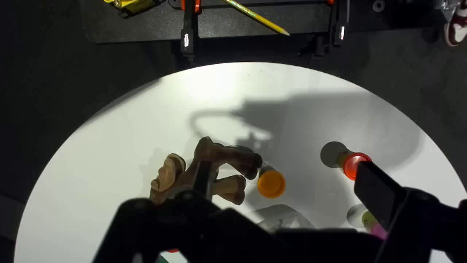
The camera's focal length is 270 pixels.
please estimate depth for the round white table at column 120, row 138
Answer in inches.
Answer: Roughly 20.5 inches.
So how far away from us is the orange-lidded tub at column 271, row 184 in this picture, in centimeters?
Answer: Roughly 47.2 centimeters.
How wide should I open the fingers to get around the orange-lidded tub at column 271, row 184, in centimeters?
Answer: Roughly 5.3 centimeters.
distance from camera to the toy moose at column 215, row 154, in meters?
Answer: Roughly 0.474 meters.
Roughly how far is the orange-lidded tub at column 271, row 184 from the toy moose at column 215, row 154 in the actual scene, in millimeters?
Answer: Roughly 114 millimeters.
